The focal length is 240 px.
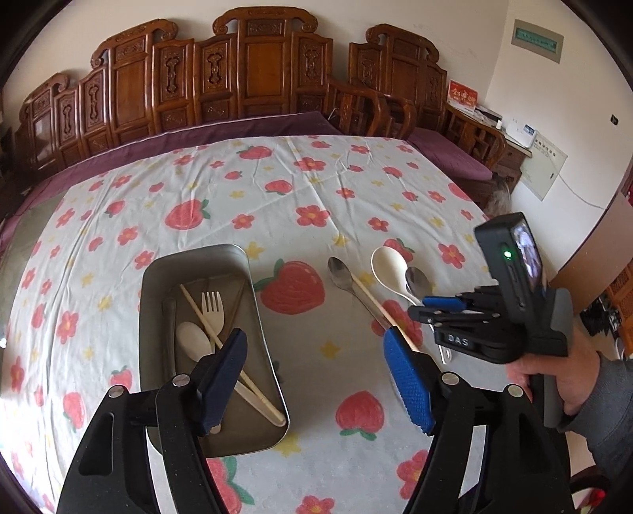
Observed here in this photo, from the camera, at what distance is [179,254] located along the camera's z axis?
0.241 meters

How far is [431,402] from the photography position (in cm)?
6.8

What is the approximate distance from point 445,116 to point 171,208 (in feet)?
5.373

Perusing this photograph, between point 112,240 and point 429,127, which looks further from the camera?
point 429,127

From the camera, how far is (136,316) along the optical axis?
0.781 ft

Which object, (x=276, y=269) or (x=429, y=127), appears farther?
(x=429, y=127)

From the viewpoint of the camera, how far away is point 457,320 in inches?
7.52

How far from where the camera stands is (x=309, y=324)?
26.6cm

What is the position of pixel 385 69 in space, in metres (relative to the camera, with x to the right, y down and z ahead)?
(0.391, -1.132, 0.990)

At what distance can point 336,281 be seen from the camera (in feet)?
1.003

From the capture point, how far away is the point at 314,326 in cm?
26.5

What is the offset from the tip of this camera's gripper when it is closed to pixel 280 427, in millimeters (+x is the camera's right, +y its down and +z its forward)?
(-33, 114, 62)

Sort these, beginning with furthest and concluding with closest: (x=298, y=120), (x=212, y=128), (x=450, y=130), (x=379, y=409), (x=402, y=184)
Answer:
(x=450, y=130)
(x=298, y=120)
(x=212, y=128)
(x=402, y=184)
(x=379, y=409)

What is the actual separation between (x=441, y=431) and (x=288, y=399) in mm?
190

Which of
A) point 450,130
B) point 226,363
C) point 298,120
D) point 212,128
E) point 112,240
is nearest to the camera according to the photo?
point 226,363

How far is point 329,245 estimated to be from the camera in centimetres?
34.4

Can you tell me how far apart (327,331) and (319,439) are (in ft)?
0.388

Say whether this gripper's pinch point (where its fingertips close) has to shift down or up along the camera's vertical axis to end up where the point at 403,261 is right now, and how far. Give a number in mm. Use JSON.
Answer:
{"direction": "up", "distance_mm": 45}

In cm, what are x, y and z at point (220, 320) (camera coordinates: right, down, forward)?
(-10.3, 5.5, 24.6)

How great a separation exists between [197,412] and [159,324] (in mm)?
214

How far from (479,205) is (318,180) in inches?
45.75

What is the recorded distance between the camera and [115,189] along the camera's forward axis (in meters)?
0.398

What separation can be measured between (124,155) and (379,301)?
1.161 metres

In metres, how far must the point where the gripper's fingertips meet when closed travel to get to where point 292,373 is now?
0.124

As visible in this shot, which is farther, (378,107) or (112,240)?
(378,107)

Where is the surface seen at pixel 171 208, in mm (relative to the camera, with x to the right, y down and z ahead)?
(-256, -108, 366)

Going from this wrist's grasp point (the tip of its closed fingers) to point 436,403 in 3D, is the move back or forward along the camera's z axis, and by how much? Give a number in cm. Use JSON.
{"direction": "back", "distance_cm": 6.3}
